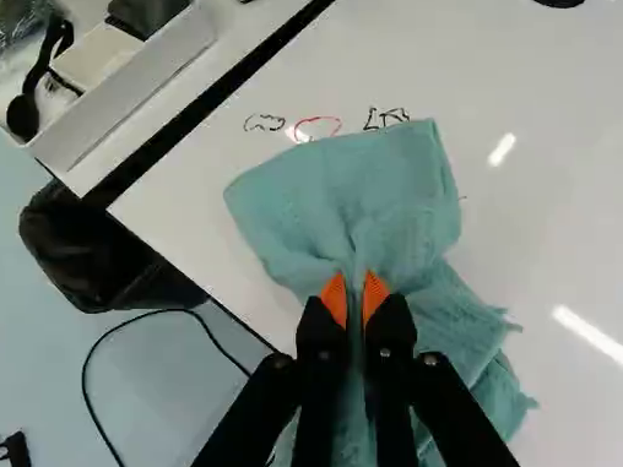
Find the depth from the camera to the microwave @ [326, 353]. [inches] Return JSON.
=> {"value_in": null}
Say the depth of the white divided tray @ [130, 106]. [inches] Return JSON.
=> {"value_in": 14.3}
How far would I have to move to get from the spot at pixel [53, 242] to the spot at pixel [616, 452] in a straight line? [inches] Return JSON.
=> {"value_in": 38.8}
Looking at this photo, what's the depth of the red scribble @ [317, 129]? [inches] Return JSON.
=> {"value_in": 10.7}
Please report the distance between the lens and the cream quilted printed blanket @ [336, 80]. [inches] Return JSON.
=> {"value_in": null}
